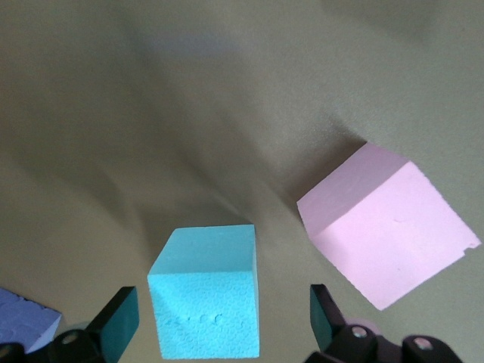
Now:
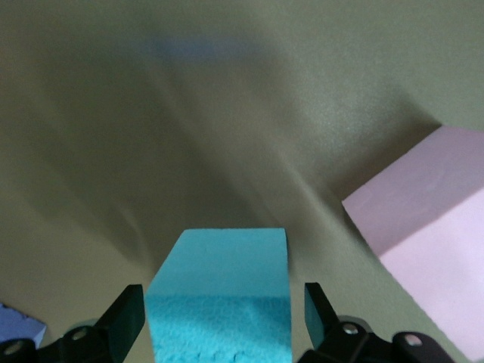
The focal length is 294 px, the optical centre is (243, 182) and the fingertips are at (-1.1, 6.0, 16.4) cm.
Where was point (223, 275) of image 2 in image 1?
[206, 260]
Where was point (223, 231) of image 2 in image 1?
[206, 228]
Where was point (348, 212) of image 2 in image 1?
[299, 209]
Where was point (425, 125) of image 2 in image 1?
[354, 143]
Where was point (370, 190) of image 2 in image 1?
[315, 193]
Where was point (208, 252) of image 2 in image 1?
[194, 244]
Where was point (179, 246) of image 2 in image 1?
[171, 241]
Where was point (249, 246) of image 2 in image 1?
[225, 239]
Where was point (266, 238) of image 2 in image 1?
[239, 232]
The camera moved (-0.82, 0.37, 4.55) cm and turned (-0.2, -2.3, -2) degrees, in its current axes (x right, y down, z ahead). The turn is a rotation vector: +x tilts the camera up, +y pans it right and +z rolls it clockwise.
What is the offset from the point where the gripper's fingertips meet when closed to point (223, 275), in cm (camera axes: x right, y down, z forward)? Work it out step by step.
Same point in image 1: (206, 260)
Lens distortion: small
With the camera's turn undone = (206, 260) rotated by (0.2, 2.3, 2) degrees = (215, 257)
Shift in y = 257 - 275 = -18 px
Pixels from centre = 257 - 182 = 75 px
Depth = (focal length * move down - pixels from centre * move ahead) / shift = (294 * 0.37 - 75 * 4.55) / (-18) = (108.78 - 341.25) / (-18) = -232.47 / (-18) = 12.9 cm
Right of the camera = (x - centre x) * depth / focal length = (223 - 243) * 12.9 / 294 = -0.9 cm
Down from the camera = (y - centre y) * depth / focal length = (275 - 182) * 12.9 / 294 = 4.1 cm
From the fingertips = (right, down, depth) - fingertips = (-0.9, 4.1, 12.9) - (-1.1, 6.0, 16.4) = (0.2, -1.9, -3.5) cm
Would closing now pinch that exact spot? no
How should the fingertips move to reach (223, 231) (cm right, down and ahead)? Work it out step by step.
Same point in image 1: (206, 228)
Lens distortion: small
With the camera's turn undone = (206, 228) rotated by (0.2, 2.3, 2) degrees = (216, 226)
Shift in x = 216 - 223 = -7 px, too small to triangulate
Depth by eye ~ 16.7 cm
Right of the camera = (x - centre x) * depth / focal length = (223 - 243) * 16.7 / 294 = -1.1 cm
Down from the camera = (y - centre y) * depth / focal length = (231 - 182) * 16.7 / 294 = 2.8 cm
From the fingertips = (right, down, depth) - fingertips = (-1.1, 2.8, 16.7) - (-1.1, 6.0, 16.4) = (0.0, -3.2, 0.3) cm
Would closing now pinch that exact spot? no
